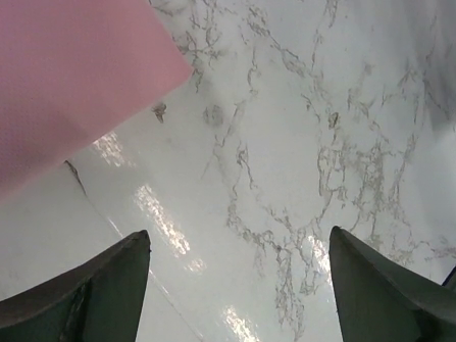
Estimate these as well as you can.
Give the lateral move that would center the gripper on the pink cloth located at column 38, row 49. (Unit: millimetres) No need to be exact.
74mm left.
How far must the end effector move forward until its tips are level with the pink cloth, in millimetres? No need to be exact.
54mm.
